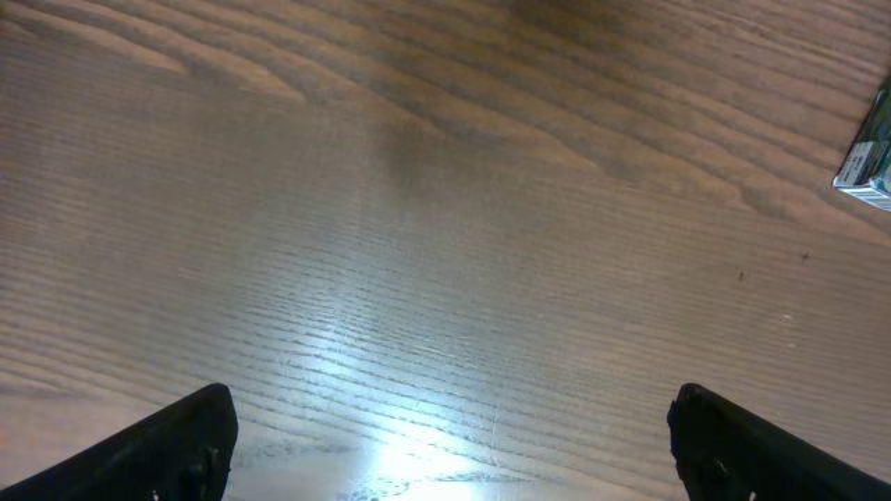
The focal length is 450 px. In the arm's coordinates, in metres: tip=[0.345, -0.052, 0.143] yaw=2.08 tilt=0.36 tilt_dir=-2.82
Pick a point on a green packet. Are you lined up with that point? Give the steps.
Green packet: pixel (861, 180)
Where the gripper would land: (427, 283)
Error right in the image ≈ 0.231 m
Error up in the image ≈ 0.060 m
Image right, in the arm's axes = (cos(yaw), sin(yaw)) = (cos(2.08), sin(2.08)) = (-0.487, 0.873)
Image up, in the arm's axes = (-sin(yaw), cos(yaw)) = (-0.873, -0.487)
Move = error right * image right + error up * image up = 0.231 * (-0.487, 0.873) + 0.060 * (-0.873, -0.487) = (-0.165, 0.172) m
Target = tip + move = (0.345, -0.052) + (-0.165, 0.172) = (0.180, 0.120) m
Distance to move = sqrt((-0.165)^2 + 0.172^2) = 0.238 m
Lined up (within 0.02 m)? 0.238 >= 0.02, so no
